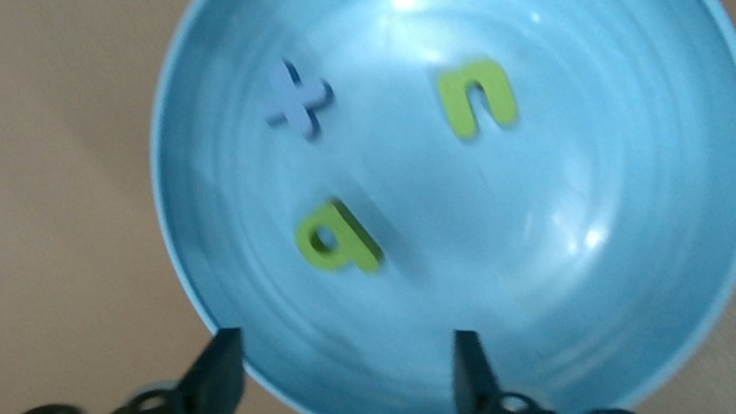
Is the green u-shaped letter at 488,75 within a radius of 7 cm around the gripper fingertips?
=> nope
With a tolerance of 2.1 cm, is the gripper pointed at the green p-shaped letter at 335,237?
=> nope
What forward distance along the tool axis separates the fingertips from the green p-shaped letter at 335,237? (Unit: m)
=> Approximately 0.038 m.
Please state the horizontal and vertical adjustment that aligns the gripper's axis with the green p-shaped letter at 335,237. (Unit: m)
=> Left 0.006 m, then up 0.036 m.
